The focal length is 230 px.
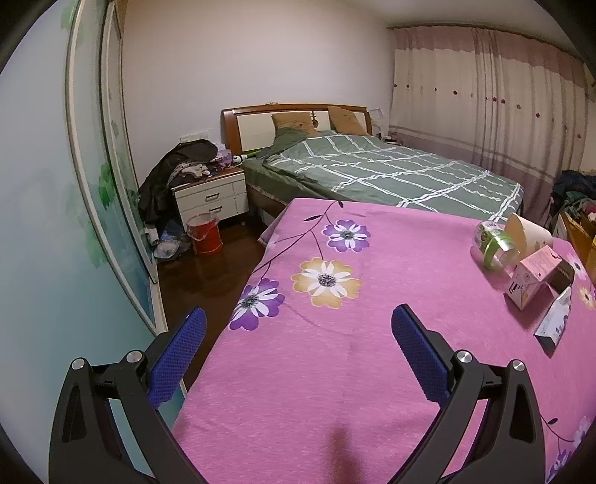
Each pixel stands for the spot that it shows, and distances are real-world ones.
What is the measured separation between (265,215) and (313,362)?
160.8 centimetres

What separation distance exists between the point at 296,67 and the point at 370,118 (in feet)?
4.05

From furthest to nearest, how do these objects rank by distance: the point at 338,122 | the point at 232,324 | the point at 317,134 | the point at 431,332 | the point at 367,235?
1. the point at 338,122
2. the point at 317,134
3. the point at 367,235
4. the point at 232,324
5. the point at 431,332

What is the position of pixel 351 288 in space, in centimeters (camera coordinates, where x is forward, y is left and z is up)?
(22.6, -5.7, -4.4)

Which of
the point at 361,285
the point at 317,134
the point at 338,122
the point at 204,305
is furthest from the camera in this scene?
the point at 338,122

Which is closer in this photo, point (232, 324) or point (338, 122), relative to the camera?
point (232, 324)

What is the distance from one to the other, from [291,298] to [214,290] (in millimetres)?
1203

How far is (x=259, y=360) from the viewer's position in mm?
163

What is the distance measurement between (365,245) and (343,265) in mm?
48

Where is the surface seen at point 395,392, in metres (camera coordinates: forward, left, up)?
(0.129, -0.073, -0.107)

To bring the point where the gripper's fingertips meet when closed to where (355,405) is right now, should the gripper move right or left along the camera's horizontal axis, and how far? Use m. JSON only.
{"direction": "right", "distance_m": 0.042}

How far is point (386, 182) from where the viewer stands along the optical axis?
107.8 cm

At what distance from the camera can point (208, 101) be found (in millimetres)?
1633

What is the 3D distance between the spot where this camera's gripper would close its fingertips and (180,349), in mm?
70

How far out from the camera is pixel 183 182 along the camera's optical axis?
58.68 inches

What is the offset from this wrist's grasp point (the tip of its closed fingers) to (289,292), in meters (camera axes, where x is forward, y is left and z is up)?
(0.095, 0.005, -0.012)

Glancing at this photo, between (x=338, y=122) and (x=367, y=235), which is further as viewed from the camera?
(x=338, y=122)

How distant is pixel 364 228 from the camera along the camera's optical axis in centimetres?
30.7

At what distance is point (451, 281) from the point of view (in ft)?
0.71

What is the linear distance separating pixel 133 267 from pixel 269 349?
3.714 ft

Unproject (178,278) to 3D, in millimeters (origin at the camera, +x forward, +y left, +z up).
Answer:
(1392, 790, -222)

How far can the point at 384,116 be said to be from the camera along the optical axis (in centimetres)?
279.8

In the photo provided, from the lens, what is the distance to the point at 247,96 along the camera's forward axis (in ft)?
5.88

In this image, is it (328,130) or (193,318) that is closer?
(193,318)

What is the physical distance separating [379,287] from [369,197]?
30.22 inches

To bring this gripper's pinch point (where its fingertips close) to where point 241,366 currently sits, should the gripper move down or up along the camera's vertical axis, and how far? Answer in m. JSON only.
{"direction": "down", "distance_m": 0.060}

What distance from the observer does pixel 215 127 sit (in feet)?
5.85
